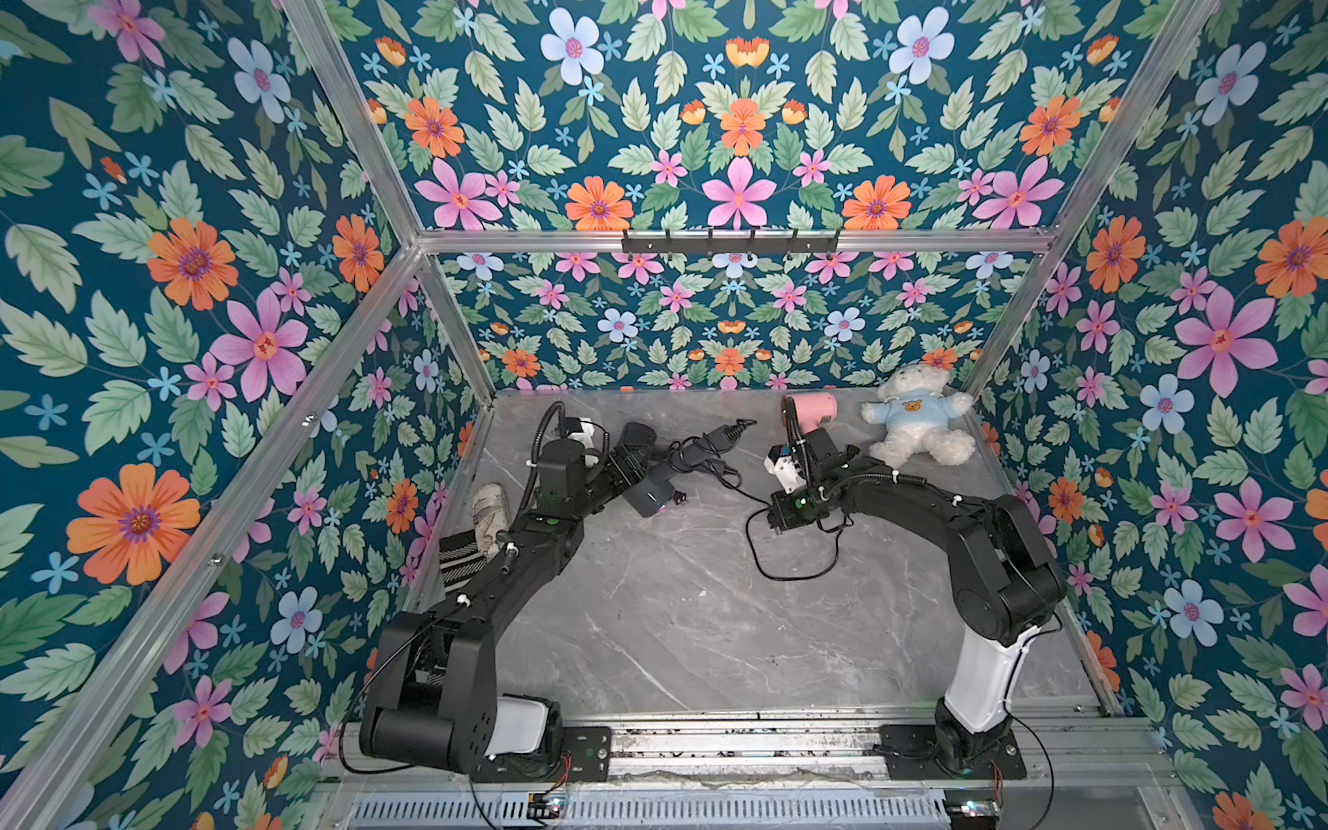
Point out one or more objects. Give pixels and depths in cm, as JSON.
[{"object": "black white striped sock", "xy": [453, 548], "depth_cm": 96.2}, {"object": "black hook rail", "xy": [668, 245], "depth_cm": 93.4}]
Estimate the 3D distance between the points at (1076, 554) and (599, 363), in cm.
104.6
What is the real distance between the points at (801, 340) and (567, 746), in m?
0.898
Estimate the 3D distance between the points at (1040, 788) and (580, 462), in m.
0.803
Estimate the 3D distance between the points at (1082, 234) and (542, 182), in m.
0.967
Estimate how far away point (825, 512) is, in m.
0.813
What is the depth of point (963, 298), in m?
1.069
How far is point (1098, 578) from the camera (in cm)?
88.9
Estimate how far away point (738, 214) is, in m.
0.928
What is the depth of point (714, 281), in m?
1.038
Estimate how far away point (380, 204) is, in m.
0.875
